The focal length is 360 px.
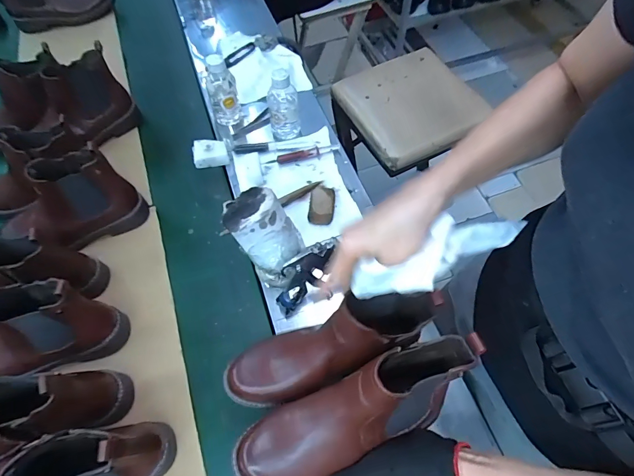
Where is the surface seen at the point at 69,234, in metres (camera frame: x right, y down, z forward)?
(-0.437, -0.006, 0.636)

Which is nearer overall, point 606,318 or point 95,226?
point 606,318

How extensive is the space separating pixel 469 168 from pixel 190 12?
100.6 cm

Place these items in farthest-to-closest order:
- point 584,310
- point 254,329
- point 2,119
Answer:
point 2,119, point 254,329, point 584,310

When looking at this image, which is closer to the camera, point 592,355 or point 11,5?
point 592,355

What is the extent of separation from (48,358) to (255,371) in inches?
12.59

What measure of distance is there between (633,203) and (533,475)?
0.253 meters

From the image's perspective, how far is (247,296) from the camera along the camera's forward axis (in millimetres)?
600

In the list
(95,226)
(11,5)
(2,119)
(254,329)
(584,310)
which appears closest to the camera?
(584,310)

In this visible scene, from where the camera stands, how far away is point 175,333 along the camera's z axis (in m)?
0.569

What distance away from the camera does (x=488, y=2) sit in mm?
1656

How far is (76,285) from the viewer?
56.8 cm

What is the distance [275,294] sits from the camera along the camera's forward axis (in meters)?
0.560

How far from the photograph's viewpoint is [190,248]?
25.80 inches

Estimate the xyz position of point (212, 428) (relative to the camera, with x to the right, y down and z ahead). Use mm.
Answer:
(-146, 267, 504)

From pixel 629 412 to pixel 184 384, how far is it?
51.1 centimetres

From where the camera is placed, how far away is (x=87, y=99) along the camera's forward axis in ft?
2.356

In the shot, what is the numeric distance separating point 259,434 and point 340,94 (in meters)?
0.749

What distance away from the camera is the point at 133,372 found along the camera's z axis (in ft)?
1.786

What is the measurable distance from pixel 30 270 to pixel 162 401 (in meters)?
0.263

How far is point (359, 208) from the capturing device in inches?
25.34

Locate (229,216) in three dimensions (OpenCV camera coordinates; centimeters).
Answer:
(-12.1, -3.0, 49.5)

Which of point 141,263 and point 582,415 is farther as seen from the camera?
point 141,263
